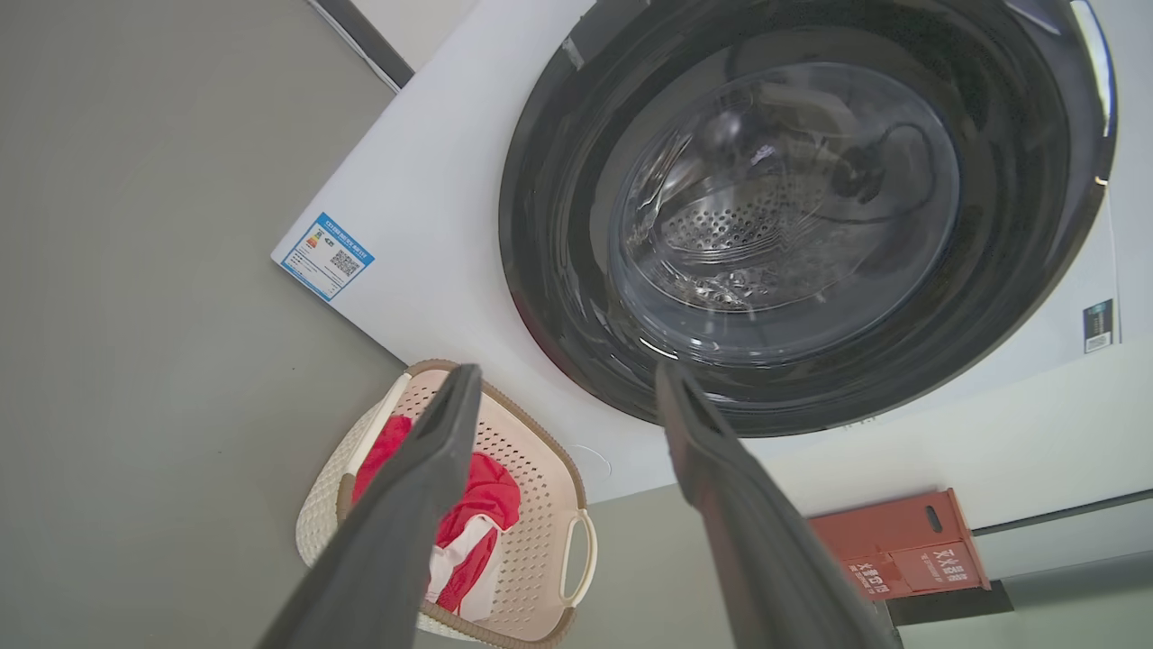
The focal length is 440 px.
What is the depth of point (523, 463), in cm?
56.3
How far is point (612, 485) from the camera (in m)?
0.714
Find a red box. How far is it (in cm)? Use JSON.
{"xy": [902, 550], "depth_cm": 123.0}
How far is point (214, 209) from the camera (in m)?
0.492
